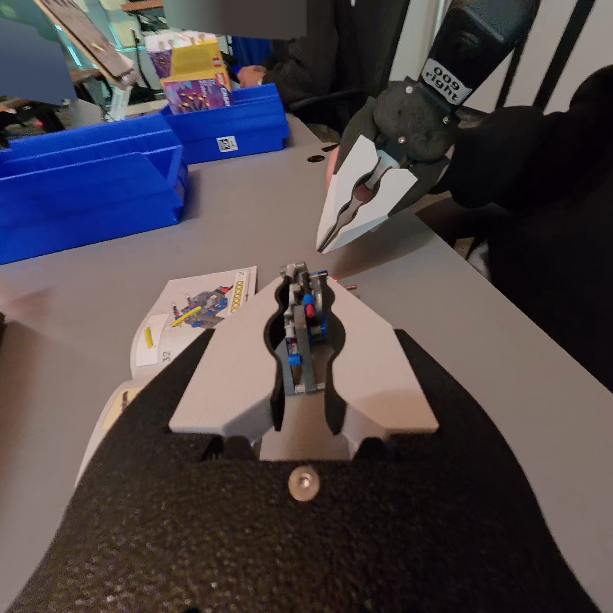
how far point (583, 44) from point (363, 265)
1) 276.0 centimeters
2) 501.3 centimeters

1

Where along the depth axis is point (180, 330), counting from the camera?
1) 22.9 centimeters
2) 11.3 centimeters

1

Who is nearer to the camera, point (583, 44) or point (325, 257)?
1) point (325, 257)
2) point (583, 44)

1

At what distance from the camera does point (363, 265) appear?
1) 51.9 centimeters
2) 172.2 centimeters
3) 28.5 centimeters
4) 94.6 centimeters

3

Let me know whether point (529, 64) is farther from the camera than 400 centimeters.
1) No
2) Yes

1

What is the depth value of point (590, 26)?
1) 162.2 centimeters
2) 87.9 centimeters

1

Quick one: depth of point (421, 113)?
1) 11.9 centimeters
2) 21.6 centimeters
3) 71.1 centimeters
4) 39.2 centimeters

2

